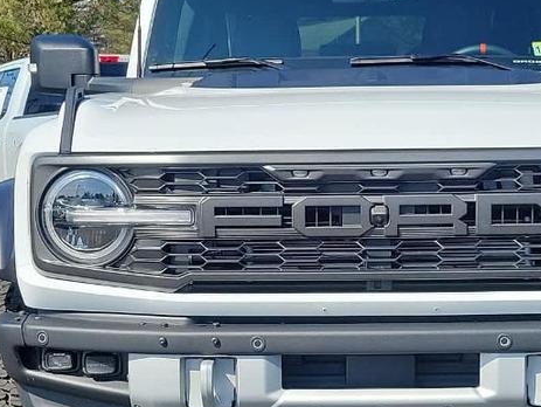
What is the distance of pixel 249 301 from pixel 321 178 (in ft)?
1.08

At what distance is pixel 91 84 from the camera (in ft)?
14.2

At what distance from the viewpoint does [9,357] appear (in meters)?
3.39

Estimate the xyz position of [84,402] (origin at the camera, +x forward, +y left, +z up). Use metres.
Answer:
(3.42, 0.44, -0.48)

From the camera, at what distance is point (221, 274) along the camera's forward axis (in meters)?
3.30

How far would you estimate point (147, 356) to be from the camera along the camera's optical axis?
10.7 ft

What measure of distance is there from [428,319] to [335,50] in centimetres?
188

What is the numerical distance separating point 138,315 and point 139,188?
30cm

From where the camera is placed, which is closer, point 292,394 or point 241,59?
point 292,394

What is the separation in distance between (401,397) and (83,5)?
115 feet

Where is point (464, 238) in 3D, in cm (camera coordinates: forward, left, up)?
(329, -45, -8)

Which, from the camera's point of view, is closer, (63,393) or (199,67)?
(63,393)

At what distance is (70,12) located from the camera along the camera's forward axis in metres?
37.0

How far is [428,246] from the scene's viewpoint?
330cm

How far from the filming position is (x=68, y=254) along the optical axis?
339 centimetres

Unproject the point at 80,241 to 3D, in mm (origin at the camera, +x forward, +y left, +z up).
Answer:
(3410, 450, -91)

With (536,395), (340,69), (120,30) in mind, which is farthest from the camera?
(120,30)

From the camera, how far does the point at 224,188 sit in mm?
3330

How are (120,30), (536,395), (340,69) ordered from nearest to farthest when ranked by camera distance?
1. (536,395)
2. (340,69)
3. (120,30)

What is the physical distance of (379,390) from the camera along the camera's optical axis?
127 inches

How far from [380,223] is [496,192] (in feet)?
0.91

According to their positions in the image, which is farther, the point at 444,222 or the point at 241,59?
the point at 241,59

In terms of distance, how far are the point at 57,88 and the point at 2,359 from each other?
5.19 feet
